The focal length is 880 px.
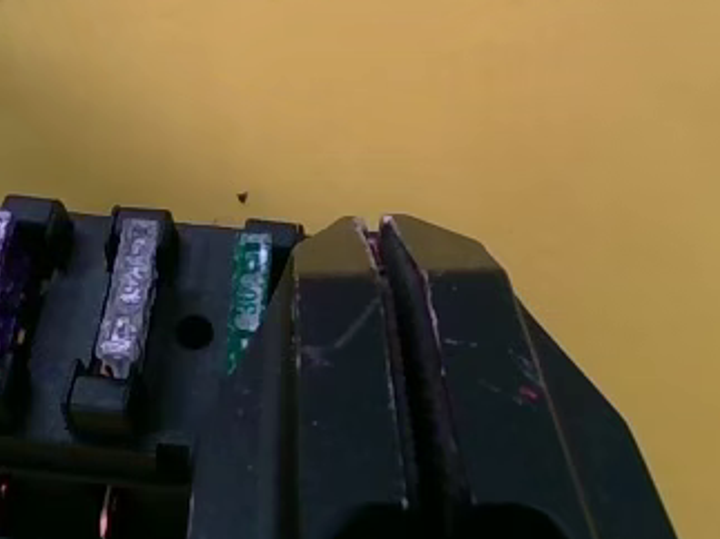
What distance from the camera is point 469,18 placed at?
0.17 m

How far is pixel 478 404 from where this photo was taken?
2.68 inches

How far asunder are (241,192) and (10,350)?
0.175ft

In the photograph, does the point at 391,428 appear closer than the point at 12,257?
Yes

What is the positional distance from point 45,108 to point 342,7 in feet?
0.20

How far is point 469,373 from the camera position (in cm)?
7.0

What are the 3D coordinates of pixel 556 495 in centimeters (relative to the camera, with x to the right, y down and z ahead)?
(1.3, 1.5, 6.4)

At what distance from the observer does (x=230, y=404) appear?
0.07 metres

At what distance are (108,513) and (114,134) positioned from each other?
0.228ft

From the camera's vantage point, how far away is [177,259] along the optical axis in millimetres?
122

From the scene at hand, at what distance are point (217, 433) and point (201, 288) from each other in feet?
0.18

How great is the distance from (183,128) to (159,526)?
7.0cm

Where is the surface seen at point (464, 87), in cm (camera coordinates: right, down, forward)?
(1.9, -3.3, 16.1)

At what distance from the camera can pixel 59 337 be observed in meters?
0.11

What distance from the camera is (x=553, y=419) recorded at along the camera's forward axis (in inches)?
2.70

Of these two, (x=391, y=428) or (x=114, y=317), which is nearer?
(x=391, y=428)

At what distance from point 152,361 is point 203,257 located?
0.02 metres

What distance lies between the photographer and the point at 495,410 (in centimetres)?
6.8

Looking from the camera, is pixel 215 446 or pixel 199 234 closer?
pixel 215 446

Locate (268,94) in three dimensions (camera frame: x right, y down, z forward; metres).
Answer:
(-0.017, -0.032, 0.161)

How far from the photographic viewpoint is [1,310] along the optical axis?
11.0 centimetres
